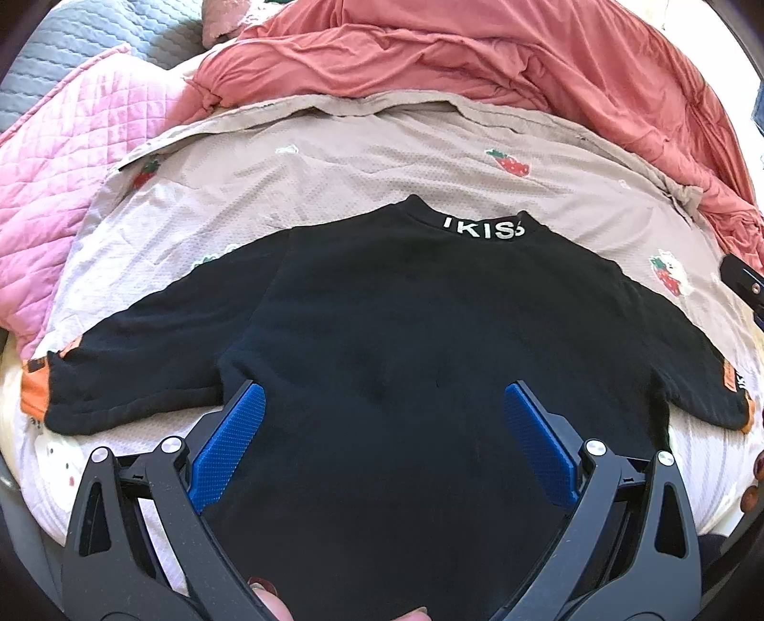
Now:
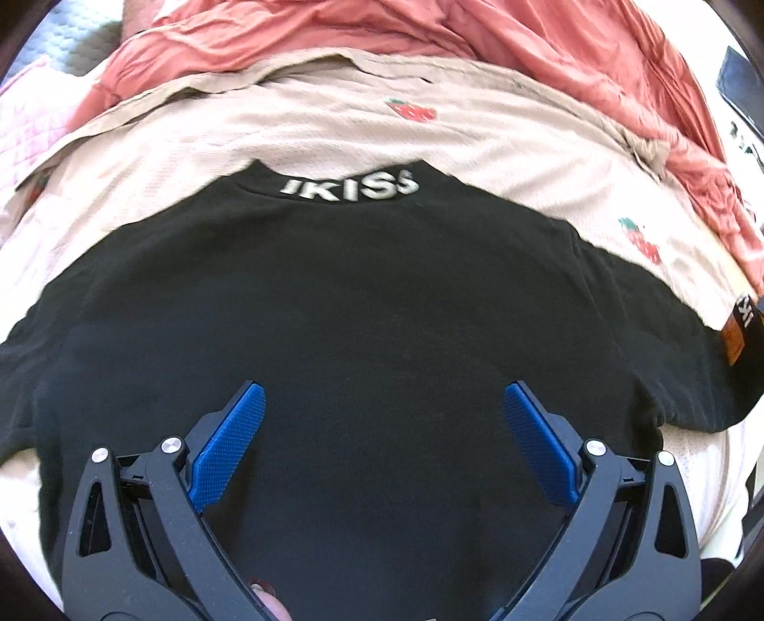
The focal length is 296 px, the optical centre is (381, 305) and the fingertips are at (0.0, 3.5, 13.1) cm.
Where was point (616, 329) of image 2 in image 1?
[641, 339]
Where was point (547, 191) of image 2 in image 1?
[603, 237]
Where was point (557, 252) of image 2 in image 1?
[606, 283]
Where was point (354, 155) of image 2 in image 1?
[479, 201]
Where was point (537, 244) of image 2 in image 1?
[593, 276]
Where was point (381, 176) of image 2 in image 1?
[506, 223]
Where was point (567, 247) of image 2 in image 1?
[613, 280]
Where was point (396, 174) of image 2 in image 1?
[515, 223]
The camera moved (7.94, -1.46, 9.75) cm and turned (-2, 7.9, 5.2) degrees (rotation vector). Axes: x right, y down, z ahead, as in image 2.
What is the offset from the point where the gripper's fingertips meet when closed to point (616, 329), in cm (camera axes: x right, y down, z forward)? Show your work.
In image 1: (641, 339)
Lens distortion: too large to triangulate
Depth ≈ 15.6 cm
Right of the camera ≈ 16.4 cm
Down from the camera ≈ 1.7 cm
Offset = (right, down, depth) - fingertips = (16.4, 1.7, 15.6) - (0.0, 3.5, 13.1) = (16.4, -1.8, 2.5) cm
Between the fingers? no
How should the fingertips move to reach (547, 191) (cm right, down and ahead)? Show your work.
In image 1: (603, 237)
Lens distortion: too large to triangulate
Depth ≈ 23.1 cm
Right of the camera ≈ 15.7 cm
Down from the camera ≈ -10.7 cm
Offset = (right, down, depth) - fingertips = (15.7, -10.7, 23.1) - (0.0, 3.5, 13.1) = (15.7, -14.2, 10.0) cm
Between the fingers? no
